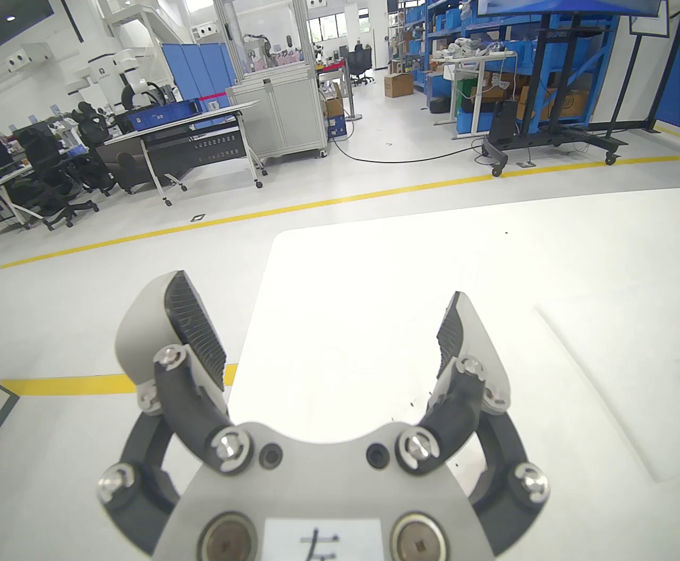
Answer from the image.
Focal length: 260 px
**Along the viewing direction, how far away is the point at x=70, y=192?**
348 cm

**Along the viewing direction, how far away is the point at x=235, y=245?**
187 cm

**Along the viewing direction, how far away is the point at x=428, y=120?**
308 cm

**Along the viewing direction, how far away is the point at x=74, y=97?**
328 cm

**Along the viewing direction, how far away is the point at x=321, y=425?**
26 cm

